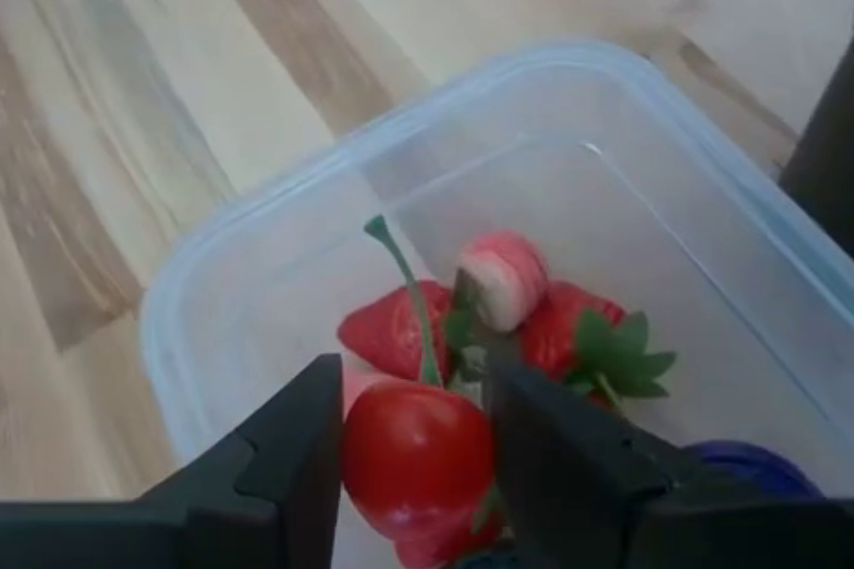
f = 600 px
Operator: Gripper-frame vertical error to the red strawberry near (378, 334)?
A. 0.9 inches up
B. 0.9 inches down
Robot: B. 0.9 inches down
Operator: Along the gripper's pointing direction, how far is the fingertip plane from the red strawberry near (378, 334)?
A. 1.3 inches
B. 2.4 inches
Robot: B. 2.4 inches
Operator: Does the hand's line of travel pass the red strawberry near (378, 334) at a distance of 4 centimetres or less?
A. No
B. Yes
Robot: B. Yes
